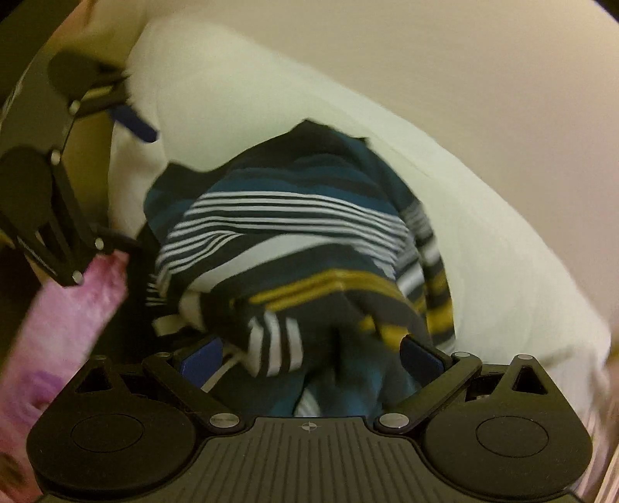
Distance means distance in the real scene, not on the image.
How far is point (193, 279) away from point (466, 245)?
0.275m

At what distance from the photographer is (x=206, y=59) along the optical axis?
0.218m

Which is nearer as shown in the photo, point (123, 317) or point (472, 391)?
point (472, 391)

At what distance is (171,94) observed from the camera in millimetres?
227

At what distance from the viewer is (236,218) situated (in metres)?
0.179

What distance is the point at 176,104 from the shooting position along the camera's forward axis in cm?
23.0

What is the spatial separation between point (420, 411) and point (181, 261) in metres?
0.163

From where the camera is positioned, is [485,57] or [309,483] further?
[485,57]

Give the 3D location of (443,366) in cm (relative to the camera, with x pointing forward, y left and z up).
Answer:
(8.9, -4.8, -3.3)

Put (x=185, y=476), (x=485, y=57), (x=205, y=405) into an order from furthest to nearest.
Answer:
(x=485, y=57) > (x=205, y=405) > (x=185, y=476)

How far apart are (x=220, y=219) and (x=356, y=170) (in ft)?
0.350

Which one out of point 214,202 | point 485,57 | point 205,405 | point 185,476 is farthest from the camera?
point 485,57

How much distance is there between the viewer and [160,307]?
0.203 m

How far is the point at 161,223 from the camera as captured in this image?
0.643 ft

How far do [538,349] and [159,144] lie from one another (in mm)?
606

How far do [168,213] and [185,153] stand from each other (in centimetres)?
8.4

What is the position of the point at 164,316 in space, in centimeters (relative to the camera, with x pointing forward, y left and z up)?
(20.0, 10.6, -3.4)

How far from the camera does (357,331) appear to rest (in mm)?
154

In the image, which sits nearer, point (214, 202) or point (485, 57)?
point (214, 202)

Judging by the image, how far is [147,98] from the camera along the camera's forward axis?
9.10 inches

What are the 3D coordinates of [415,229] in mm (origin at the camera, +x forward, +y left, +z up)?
(224, -90, 34)

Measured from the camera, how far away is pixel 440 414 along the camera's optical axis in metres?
0.056

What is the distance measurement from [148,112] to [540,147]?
1.769 ft
